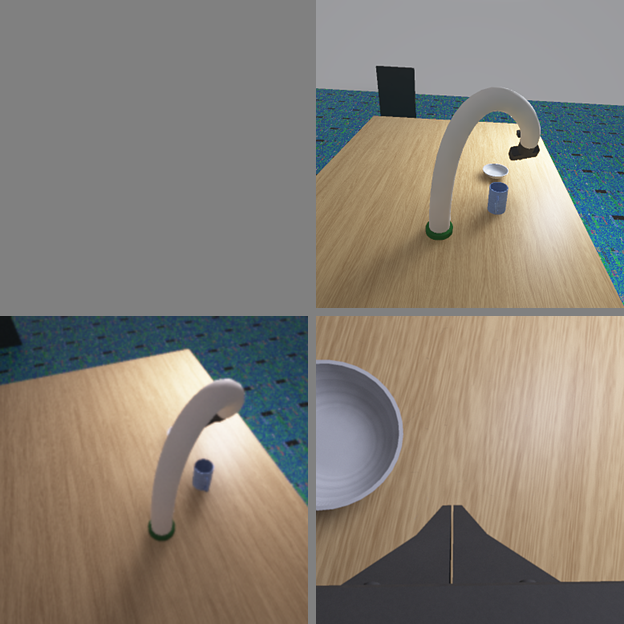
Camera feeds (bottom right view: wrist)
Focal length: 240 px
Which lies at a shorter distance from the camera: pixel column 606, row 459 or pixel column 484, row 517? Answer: Pixel column 484, row 517
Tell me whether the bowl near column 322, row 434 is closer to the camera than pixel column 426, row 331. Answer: Yes
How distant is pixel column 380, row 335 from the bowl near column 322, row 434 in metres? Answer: 0.108 metres
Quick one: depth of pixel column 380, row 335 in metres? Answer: 0.220 metres
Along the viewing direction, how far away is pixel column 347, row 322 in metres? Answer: 0.216 metres
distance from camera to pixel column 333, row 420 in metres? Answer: 0.197 metres
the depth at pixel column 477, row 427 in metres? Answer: 0.226 metres
